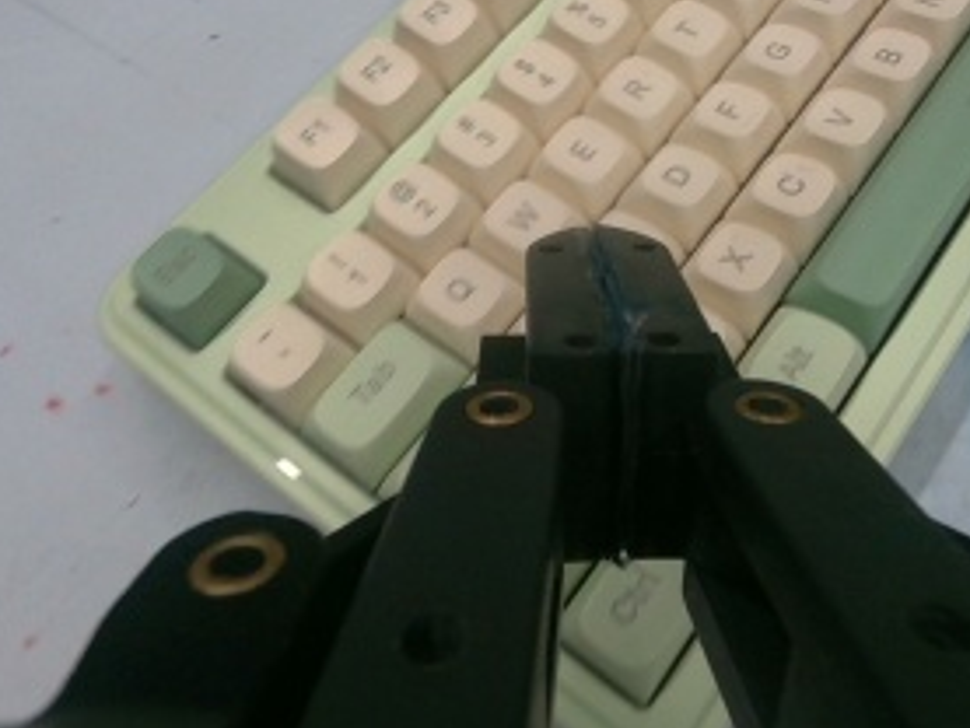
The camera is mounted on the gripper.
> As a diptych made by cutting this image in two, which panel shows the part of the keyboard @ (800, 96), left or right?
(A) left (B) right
(B) right
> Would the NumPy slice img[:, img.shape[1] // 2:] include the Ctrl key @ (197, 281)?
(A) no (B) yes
(A) no
